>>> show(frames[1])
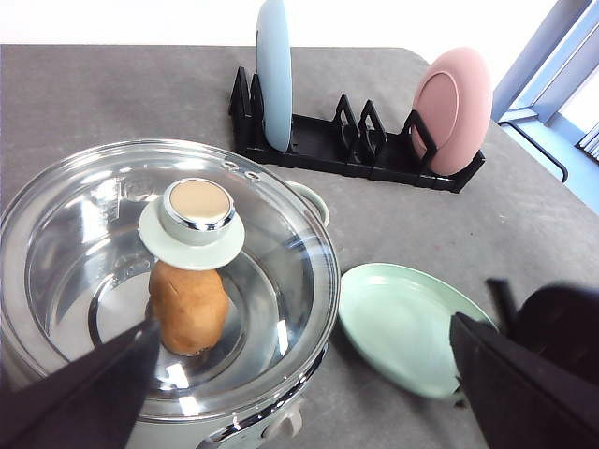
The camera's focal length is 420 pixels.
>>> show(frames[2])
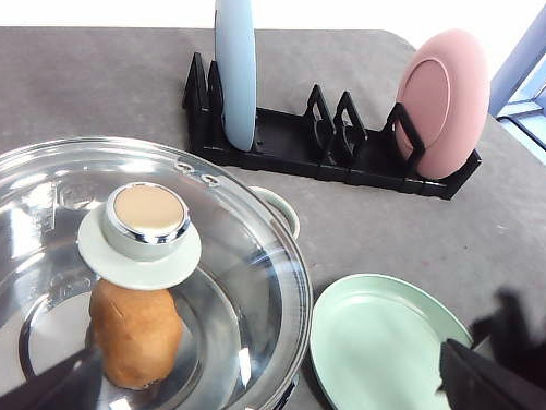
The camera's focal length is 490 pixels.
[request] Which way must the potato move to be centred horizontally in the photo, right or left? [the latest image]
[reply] right
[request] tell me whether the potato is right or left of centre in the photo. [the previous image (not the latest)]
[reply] left
